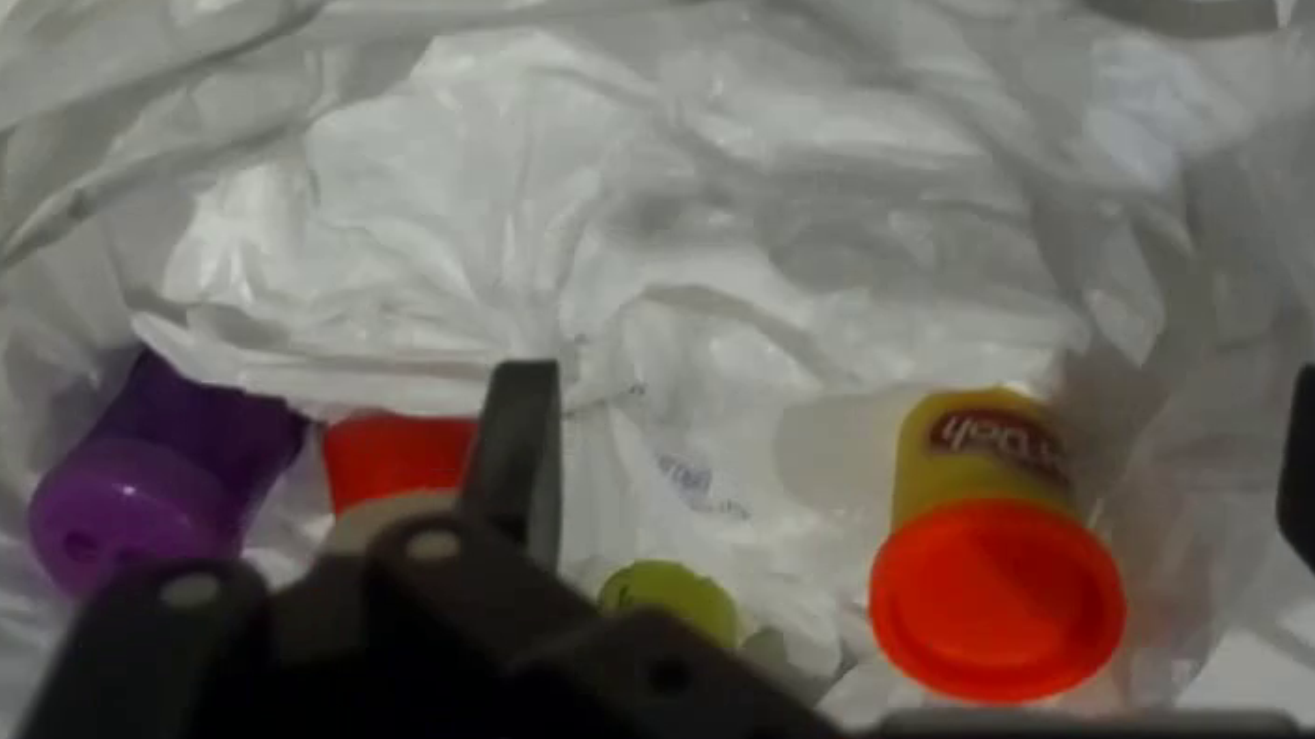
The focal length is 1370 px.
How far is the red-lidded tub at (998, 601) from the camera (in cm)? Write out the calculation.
True size ≈ 4.4 cm
Edge pixels: (879, 546), (1108, 546)
Size in pixels = 1108 − 879 = 229 px
Distance = focal length × true size / size in pixels = 1370 × 4.4 / 229 = 26.3 cm
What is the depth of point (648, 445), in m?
0.327
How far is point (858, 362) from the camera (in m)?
0.307
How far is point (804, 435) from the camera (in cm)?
32.1
